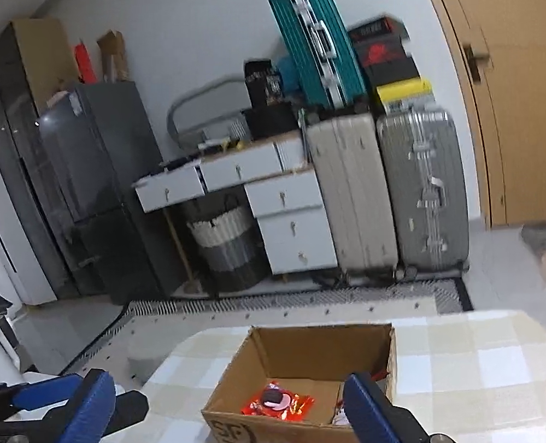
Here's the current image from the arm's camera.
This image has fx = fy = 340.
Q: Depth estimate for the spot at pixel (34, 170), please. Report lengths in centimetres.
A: ~235 cm
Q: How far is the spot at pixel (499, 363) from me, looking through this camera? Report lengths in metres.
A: ~0.39 m
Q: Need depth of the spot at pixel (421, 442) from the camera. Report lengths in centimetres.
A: ~7 cm
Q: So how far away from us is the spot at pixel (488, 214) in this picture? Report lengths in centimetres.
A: ~225 cm
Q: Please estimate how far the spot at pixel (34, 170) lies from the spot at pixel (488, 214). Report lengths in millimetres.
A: ~3719 mm
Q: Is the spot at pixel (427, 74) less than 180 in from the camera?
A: yes
